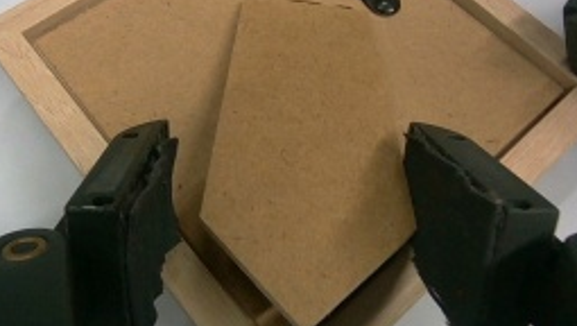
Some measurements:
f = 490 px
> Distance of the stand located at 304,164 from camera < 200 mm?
yep
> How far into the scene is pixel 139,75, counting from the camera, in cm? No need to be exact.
Somewhere near 12 cm.
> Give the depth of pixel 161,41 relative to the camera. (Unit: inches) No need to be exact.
Maybe 5 in.
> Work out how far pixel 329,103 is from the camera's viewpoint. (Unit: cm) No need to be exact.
It's 10 cm away.
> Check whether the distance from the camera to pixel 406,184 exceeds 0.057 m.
yep
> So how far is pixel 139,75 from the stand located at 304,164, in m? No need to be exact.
Approximately 0.06 m.
